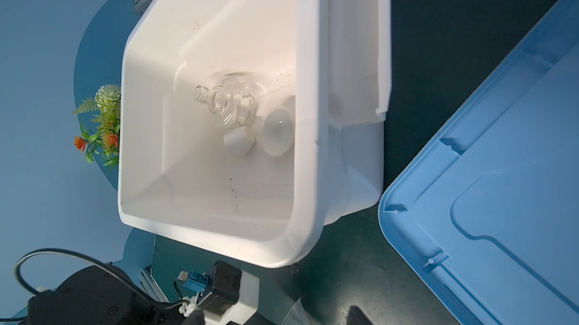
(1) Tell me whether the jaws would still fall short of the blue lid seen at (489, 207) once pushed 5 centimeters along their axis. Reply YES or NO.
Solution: YES
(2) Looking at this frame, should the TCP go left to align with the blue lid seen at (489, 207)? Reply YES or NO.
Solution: NO
